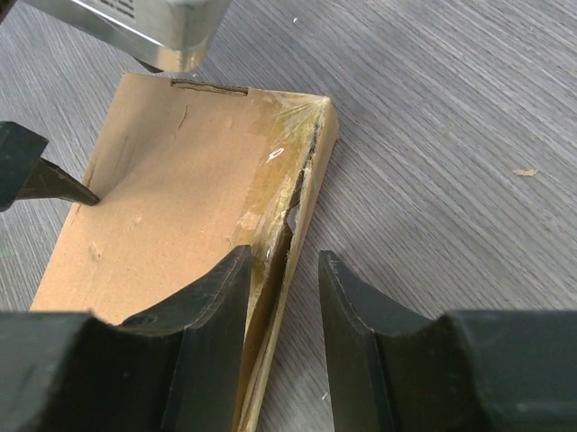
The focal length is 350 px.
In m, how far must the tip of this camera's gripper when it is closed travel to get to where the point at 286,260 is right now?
0.012

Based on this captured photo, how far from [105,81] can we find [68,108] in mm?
38

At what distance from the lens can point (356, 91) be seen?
0.189 m

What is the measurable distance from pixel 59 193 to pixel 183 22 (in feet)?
0.394

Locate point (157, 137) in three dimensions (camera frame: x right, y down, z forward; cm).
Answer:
(-7.1, -4.2, 18.9)

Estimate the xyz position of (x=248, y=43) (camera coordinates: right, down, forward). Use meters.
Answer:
(-0.026, -0.108, 0.220)

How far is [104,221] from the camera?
189 millimetres

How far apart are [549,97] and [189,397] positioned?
0.185 m

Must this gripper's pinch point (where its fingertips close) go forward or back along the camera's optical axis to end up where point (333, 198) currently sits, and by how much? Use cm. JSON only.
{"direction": "forward", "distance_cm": 3.1}

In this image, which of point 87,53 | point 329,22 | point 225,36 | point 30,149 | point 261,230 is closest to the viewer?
point 30,149

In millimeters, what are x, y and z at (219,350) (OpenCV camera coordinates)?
(-17, 32, 84)

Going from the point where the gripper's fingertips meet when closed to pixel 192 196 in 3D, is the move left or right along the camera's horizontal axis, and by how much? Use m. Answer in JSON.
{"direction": "left", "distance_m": 0.045}

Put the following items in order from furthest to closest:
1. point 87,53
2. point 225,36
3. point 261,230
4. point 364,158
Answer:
point 87,53 > point 225,36 > point 364,158 > point 261,230

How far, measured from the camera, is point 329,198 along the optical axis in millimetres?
181

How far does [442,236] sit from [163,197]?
13.6 cm

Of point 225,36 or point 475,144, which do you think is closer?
point 475,144

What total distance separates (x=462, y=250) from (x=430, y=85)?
0.274ft

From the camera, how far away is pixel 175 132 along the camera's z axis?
0.606ft

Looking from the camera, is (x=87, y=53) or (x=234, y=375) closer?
(x=234, y=375)

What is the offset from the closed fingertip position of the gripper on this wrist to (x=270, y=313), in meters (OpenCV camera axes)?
(-0.006, 0.027, 0.012)

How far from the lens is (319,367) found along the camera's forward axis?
16.5 cm

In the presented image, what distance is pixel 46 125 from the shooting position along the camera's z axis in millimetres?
270

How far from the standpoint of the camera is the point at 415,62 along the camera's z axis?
0.181 metres

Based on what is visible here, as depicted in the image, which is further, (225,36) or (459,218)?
(225,36)

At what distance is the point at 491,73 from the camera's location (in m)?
0.167

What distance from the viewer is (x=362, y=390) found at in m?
0.063

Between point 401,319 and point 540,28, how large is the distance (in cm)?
17.0
